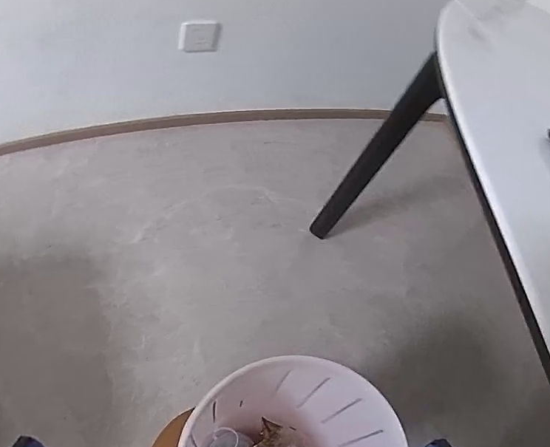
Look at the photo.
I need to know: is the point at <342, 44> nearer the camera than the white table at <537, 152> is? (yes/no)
no
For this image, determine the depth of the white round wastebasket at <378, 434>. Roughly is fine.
The depth of the white round wastebasket at <378, 434> is 47 centimeters.
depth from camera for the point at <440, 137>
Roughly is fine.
The distance from the camera to the point at <440, 137> is 164 centimeters.
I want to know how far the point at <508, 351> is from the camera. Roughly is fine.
The depth at the point at <508, 351> is 119 centimeters.
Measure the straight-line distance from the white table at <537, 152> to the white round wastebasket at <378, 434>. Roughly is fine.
As the crow flies, the white table at <537, 152> to the white round wastebasket at <378, 434> is 36 centimeters.
